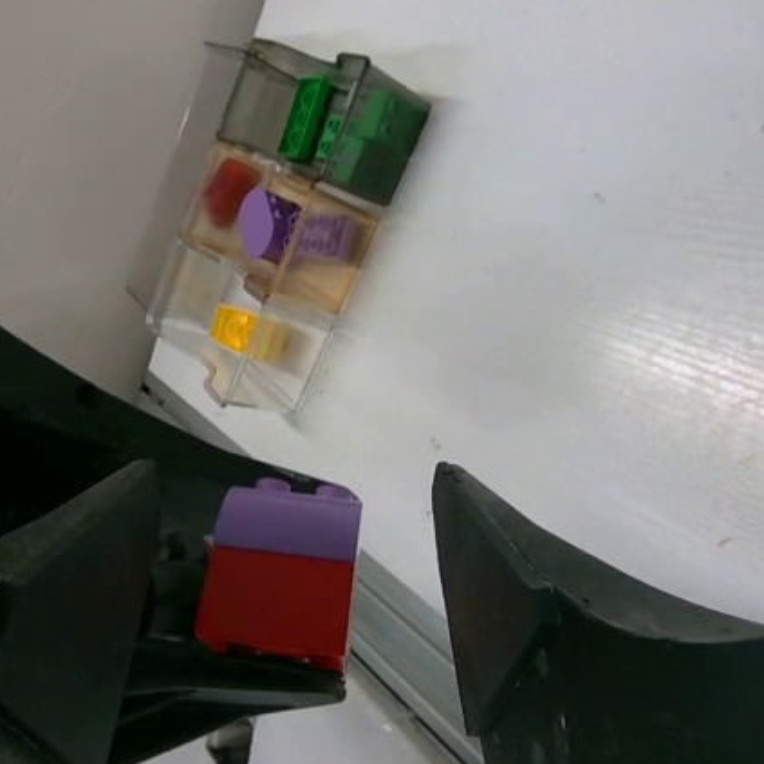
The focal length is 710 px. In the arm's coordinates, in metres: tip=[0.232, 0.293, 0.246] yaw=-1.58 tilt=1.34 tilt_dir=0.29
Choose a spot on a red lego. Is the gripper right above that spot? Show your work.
Red lego: at (279, 604)
Going straight down, the gripper lands at: (743, 550)
Error right in the picture ≈ -0.021 m
Error up in the picture ≈ -0.024 m
Picture right, in the arm's axes = (cos(yaw), sin(yaw)) = (cos(-1.58), sin(-1.58)) = (-0.009, -1.000)
Picture up, in the arm's axes = (-sin(yaw), cos(yaw)) = (1.000, -0.009)
Move = error right · picture right + error up · picture up = -0.021 · (-0.009, -1.000) + (-0.024) · (1.000, -0.009) = (-0.024, 0.021) m
Goal = tip + move = (0.232, 0.293) + (-0.024, 0.021) = (0.208, 0.314) m
Distance to move = √((-0.024)² + 0.021²) = 0.032 m
Lined up (within 0.02 m)? 0.032 ≥ 0.02, so no
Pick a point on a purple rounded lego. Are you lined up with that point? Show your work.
Purple rounded lego: at (266, 219)
Going straight down, the gripper lands at: (743, 550)
Error right in the picture ≈ -0.271 m
Error up in the picture ≈ 0.261 m
Picture right, in the arm's axes = (cos(yaw), sin(yaw)) = (cos(-1.58), sin(-1.58)) = (-0.009, -1.000)
Picture up, in the arm's axes = (-sin(yaw), cos(yaw)) = (1.000, -0.009)
Move = error right · picture right + error up · picture up = -0.271 · (-0.009, -1.000) + 0.261 · (1.000, -0.009) = (0.263, 0.269) m
Goal = tip + move = (0.232, 0.293) + (0.263, 0.269) = (0.495, 0.562) m
Distance to move = √(0.263² + 0.269²) = 0.376 m
Lined up (within 0.02 m)? 0.376 ≥ 0.02, so no
